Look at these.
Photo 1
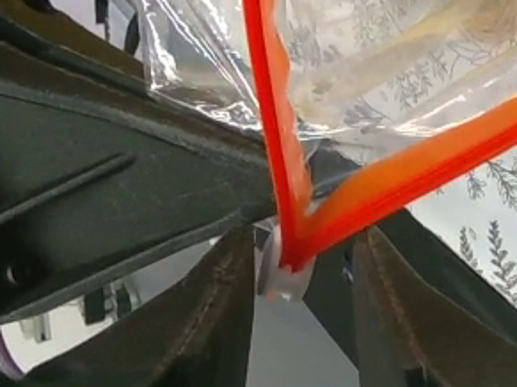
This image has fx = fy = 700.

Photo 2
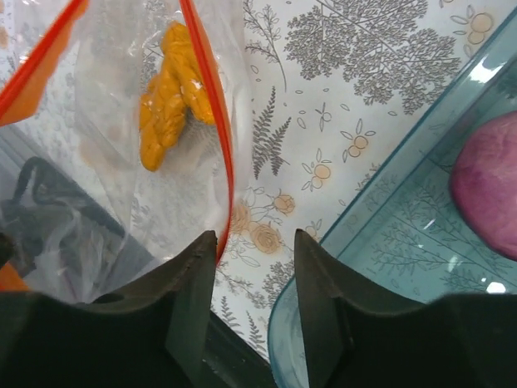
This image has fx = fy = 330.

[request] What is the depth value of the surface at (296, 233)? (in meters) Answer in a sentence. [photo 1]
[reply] The surface at (296, 233) is at a depth of 0.134m.
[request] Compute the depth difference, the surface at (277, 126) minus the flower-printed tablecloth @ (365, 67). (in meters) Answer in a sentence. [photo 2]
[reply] Along the optical axis, the surface at (277, 126) is offset behind the flower-printed tablecloth @ (365, 67) by 0.042m.
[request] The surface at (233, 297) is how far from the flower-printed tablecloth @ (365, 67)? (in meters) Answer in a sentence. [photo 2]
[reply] The estimated distance from the surface at (233, 297) to the flower-printed tablecloth @ (365, 67) is 0.239m.
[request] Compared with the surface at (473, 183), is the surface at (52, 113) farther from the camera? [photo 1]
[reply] No
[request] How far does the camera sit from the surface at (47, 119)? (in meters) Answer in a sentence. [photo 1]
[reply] In camera coordinates, the surface at (47, 119) has a depth of 0.155m.
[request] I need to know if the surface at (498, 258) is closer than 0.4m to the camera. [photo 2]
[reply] Yes
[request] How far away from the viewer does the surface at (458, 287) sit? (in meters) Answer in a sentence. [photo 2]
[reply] The range from the camera to the surface at (458, 287) is 0.223m.
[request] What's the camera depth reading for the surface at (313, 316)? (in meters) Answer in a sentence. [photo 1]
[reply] From where the picture was taken, the surface at (313, 316) is about 0.448m away.
